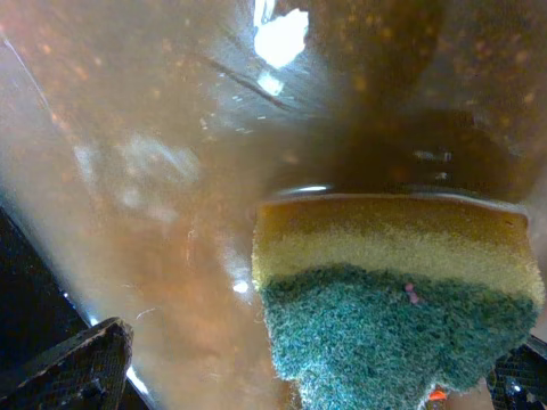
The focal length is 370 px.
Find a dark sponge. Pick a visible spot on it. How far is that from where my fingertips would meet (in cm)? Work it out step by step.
Where the fingertips would meet: pixel (303, 339), depth ≈ 9.5 cm
Dark sponge: pixel (369, 346), depth ≈ 7.5 cm
Forward = object depth - fingertip depth = 7.5 - 9.5 = -2.0 cm
Right of the fingertips ≈ 1.4 cm
Down from the fingertips ≈ -0.6 cm
Total distance = √(forward² + right² + down²) = √((-2.0)² + 1.4² + (-0.6)²) = 2.5 cm
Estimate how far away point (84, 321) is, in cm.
11.7
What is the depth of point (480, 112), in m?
0.07
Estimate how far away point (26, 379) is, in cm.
6.3
